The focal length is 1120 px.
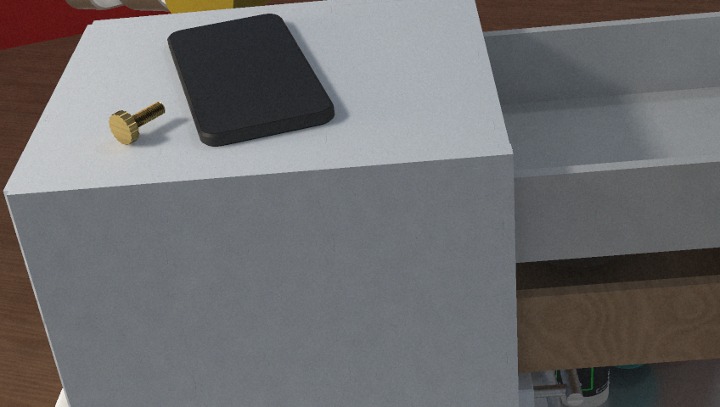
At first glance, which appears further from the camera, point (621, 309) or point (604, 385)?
point (604, 385)

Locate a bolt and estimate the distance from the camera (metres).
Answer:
(131, 125), 0.625 metres

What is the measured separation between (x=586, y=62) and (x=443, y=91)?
0.176 meters

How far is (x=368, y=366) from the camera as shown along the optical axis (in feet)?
2.172

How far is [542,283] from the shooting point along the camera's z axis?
2.491ft

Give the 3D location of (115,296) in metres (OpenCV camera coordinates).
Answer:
(-0.138, 0.052, 0.634)

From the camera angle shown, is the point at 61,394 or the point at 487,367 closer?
the point at 487,367

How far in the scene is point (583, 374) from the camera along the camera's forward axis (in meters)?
1.005

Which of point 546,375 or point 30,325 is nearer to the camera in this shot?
point 546,375

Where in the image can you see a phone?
(247, 80)

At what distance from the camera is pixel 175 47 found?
28.60 inches

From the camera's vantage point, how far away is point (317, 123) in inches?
24.85

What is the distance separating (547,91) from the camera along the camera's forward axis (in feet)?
2.627

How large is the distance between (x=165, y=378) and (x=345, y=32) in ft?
0.830

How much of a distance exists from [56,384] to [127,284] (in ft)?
6.305

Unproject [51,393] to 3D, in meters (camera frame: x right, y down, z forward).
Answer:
(-0.664, 0.410, 2.419)

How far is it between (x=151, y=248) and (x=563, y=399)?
0.537 metres

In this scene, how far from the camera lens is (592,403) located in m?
1.024

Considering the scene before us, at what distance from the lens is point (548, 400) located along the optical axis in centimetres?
85.1
